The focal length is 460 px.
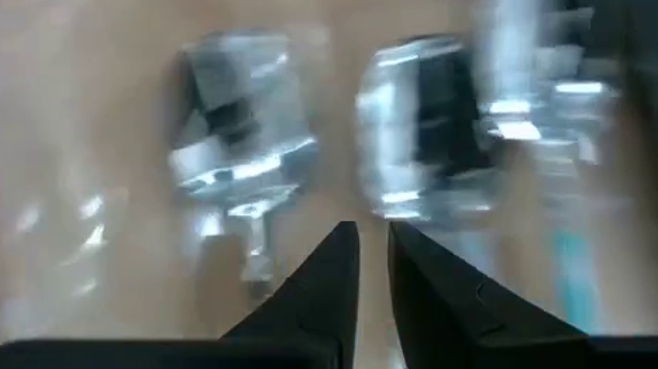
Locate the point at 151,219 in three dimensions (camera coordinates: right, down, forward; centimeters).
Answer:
(-6.0, 1.2, 15.7)

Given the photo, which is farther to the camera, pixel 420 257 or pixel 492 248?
pixel 492 248

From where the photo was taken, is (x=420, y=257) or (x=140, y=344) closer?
(x=140, y=344)

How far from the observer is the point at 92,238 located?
0.517 ft

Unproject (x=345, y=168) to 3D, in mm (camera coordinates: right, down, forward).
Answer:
(6, -6, 155)

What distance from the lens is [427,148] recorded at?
0.432ft

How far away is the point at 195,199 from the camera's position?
0.16 m

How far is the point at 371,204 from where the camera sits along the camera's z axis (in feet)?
0.50

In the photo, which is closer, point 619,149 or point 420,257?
point 420,257

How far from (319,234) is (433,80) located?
6.2 cm

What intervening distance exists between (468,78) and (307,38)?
0.06 m

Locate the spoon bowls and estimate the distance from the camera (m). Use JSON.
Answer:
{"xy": [419, 128], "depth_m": 0.131}

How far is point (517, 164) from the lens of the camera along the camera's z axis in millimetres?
148

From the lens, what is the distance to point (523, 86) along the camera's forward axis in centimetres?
13.9

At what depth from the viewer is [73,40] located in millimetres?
163

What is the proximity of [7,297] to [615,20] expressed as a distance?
22.4 cm

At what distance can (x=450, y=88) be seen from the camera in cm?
13.2

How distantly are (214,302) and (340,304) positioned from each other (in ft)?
0.32
